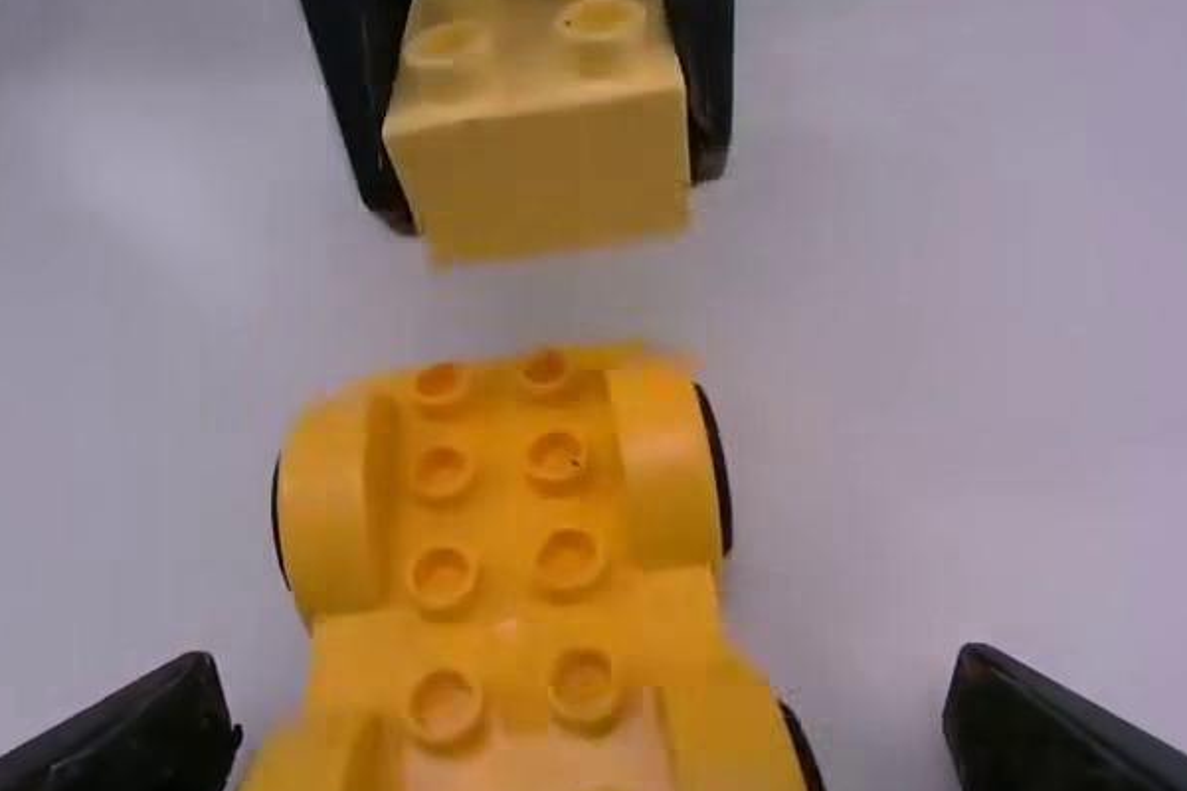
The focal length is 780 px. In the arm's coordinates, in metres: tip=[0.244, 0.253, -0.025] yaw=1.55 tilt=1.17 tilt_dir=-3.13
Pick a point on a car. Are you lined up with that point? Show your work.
Car: at (511, 619)
Going straight down, the gripper lands at: (587, 694)
Error right in the image ≈ -0.009 m
Error up in the image ≈ 0.008 m
Image right, in the arm's axes = (cos(yaw), sin(yaw)) = (cos(1.55), sin(1.55)) = (0.021, 1.000)
Image up, in the arm's axes = (-sin(yaw), cos(yaw)) = (-1.000, 0.021)
Move = error right × image right + error up × image up = -0.009 × (0.021, 1.000) + 0.008 × (-1.000, 0.021) = (-0.008, -0.009) m
Goal = tip + move = (0.244, 0.253) + (-0.008, -0.009) = (0.236, 0.244) m
Length of the move = √((-0.008)² + (-0.009)²) = 0.012 m
Lined up (within 0.02 m)? 0.012 < 0.02, so yes
